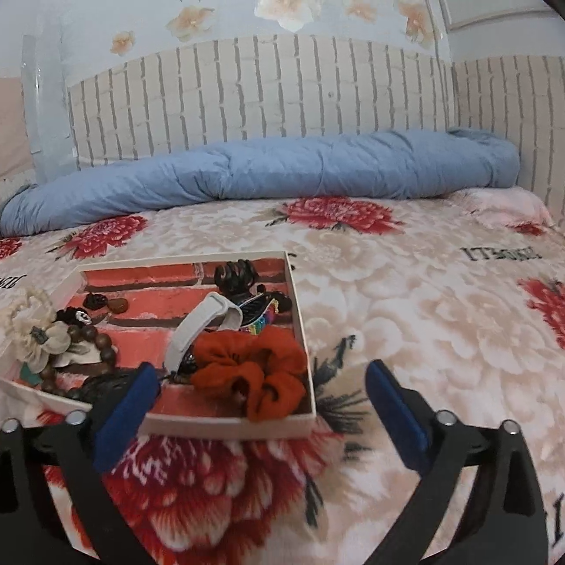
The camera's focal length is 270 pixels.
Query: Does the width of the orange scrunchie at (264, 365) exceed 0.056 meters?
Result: Yes
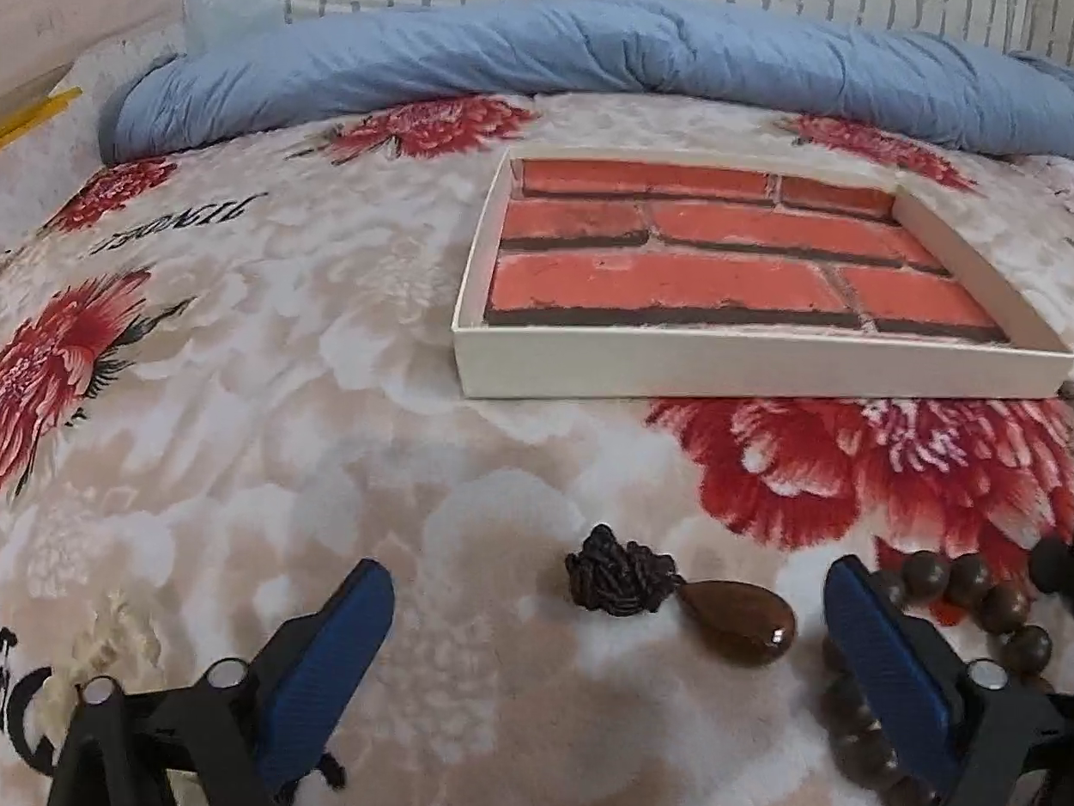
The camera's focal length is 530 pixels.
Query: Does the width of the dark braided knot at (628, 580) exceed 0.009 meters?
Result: Yes
